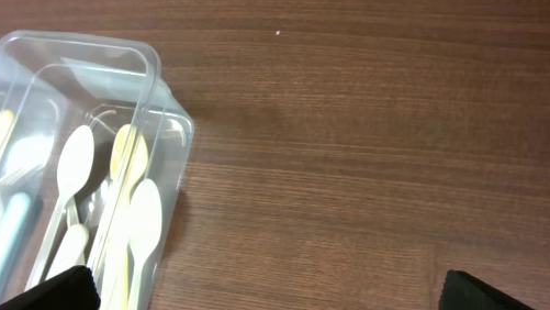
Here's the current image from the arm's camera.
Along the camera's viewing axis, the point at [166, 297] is 0.275 meters out.
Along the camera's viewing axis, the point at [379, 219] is 0.270 meters out.
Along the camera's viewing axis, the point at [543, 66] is 0.286 meters out.
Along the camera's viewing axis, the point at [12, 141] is 0.333 meters out.
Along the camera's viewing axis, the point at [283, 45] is 0.326 meters out.
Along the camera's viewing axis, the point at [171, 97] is 0.288 meters out.
